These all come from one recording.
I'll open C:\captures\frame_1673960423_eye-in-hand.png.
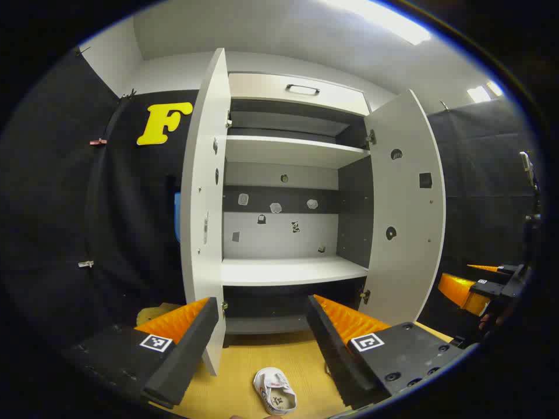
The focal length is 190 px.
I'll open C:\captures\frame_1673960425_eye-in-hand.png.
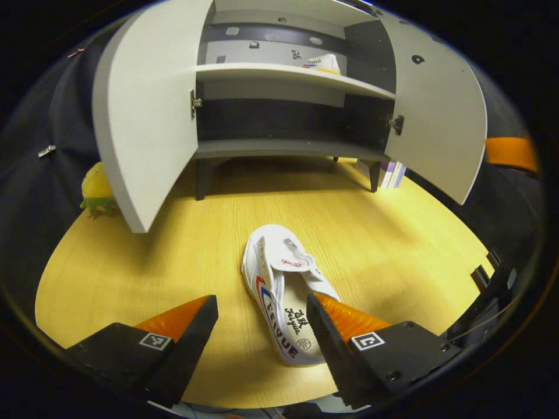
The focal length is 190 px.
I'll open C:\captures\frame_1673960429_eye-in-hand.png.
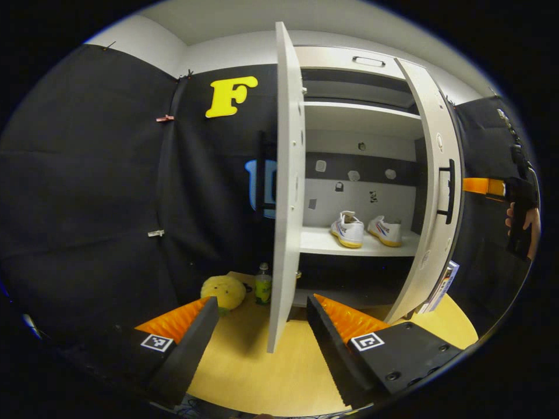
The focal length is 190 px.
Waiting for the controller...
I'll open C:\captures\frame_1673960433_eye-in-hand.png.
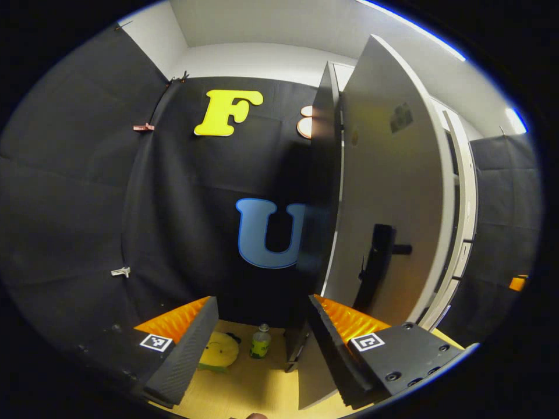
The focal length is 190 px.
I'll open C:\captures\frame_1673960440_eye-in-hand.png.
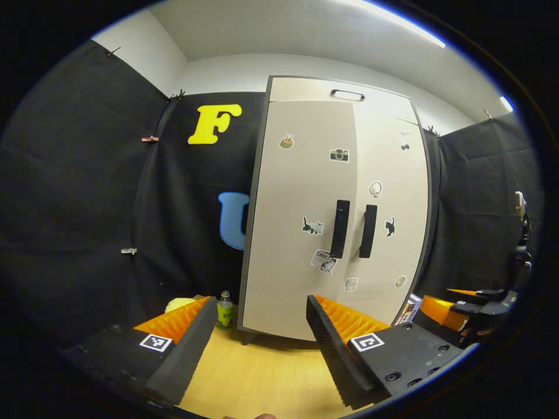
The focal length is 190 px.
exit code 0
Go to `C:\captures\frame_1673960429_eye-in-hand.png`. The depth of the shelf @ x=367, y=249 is 46.3cm.
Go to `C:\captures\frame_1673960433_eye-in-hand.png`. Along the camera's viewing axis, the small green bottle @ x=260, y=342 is 46.2cm out.
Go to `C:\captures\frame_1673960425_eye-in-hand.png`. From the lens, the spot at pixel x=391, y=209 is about 41.5cm away.
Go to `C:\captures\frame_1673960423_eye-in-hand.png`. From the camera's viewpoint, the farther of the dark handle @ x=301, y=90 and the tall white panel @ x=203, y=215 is the dark handle.
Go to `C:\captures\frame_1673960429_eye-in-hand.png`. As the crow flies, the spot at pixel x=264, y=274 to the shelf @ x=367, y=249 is 34.6cm.
